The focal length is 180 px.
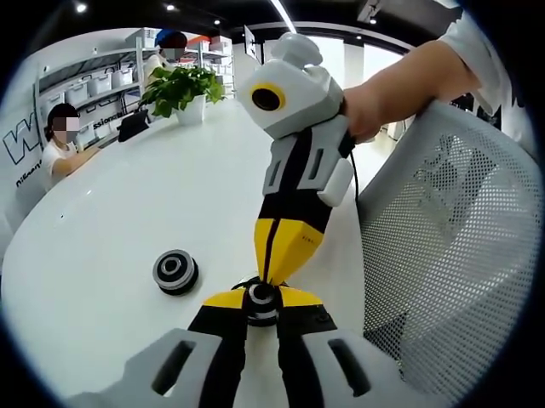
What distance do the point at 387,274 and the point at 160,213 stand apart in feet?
0.957

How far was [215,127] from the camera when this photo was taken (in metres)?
0.585

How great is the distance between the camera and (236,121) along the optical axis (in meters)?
0.637

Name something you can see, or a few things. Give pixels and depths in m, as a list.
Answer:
- metal wheel (261,303): 0.114 m

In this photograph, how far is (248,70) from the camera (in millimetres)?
4031

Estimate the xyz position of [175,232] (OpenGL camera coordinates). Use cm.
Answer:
(-11.2, -3.0, -19.4)

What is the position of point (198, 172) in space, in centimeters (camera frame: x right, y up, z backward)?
(-12.8, 6.2, -30.7)

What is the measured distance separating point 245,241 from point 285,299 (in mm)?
99

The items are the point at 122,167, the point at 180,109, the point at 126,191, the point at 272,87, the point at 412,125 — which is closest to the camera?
the point at 272,87

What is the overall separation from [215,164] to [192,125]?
472 mm

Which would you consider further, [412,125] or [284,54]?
[412,125]

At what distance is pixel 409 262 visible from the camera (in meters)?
0.135

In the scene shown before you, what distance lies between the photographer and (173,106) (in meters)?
0.587

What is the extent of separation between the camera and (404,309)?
109 millimetres

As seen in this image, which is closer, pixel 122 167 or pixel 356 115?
pixel 356 115

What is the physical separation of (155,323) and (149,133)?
87.1 centimetres

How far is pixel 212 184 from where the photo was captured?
273 millimetres

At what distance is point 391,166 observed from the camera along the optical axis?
0.197 meters
